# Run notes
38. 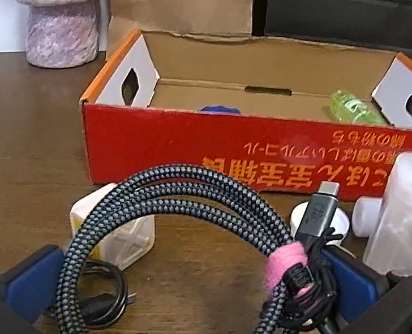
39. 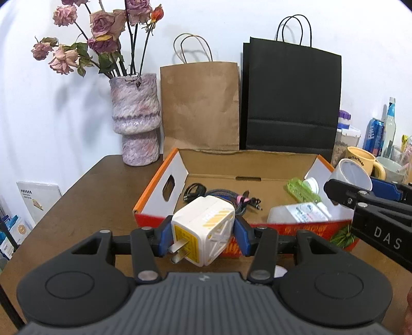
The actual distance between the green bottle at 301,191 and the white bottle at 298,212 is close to 10.6 cm.
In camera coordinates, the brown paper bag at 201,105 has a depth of 46.7 cm.
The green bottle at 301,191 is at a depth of 34.1 cm.
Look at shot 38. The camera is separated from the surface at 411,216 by 20.9 cm.
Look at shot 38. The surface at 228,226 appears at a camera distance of 15.2 cm.
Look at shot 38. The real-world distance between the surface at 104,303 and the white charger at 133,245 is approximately 5.1 cm.
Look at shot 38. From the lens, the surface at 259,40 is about 48.5 cm away.
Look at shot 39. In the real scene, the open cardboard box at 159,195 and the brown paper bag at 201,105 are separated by 27.7 cm, point to point.
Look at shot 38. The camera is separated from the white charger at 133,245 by 25.2 cm.
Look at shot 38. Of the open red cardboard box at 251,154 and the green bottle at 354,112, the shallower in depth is the open red cardboard box.
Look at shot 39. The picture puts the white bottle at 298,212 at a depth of 25.1 cm.
